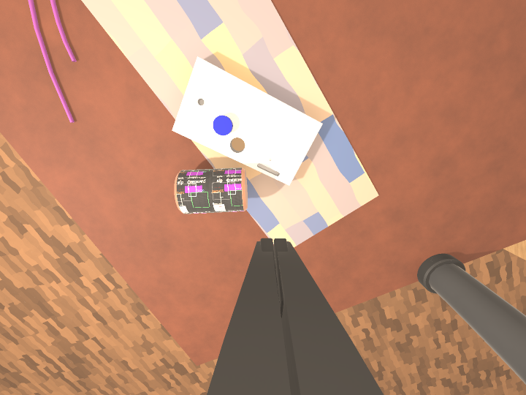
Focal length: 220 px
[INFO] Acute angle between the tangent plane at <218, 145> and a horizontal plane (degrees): 0 degrees
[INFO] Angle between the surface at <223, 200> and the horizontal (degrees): 8 degrees
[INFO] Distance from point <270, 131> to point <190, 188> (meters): 0.16 m
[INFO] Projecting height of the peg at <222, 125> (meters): 0.01 m
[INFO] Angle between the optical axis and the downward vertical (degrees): 19 degrees
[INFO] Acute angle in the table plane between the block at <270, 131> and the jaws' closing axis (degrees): 24 degrees
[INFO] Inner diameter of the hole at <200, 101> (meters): 0.01 m
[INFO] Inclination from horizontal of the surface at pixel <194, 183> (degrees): 36 degrees
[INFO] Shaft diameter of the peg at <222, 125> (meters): 0.03 m
